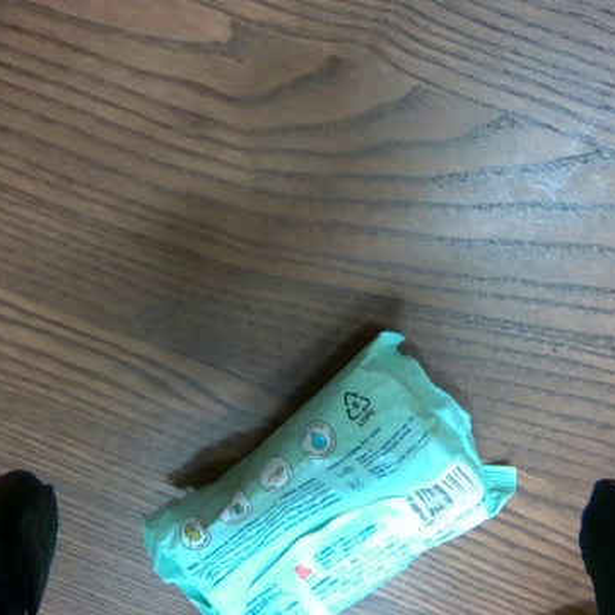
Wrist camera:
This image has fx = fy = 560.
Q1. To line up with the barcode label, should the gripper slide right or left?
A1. right

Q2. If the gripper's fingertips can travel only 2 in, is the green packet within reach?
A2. nope

